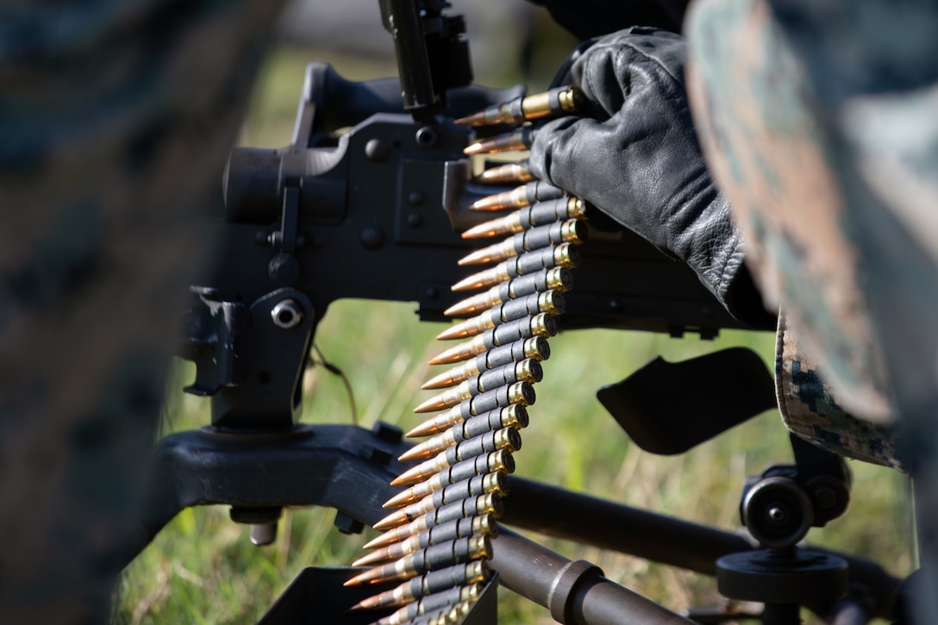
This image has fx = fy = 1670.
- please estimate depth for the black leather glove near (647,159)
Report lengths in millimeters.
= 938
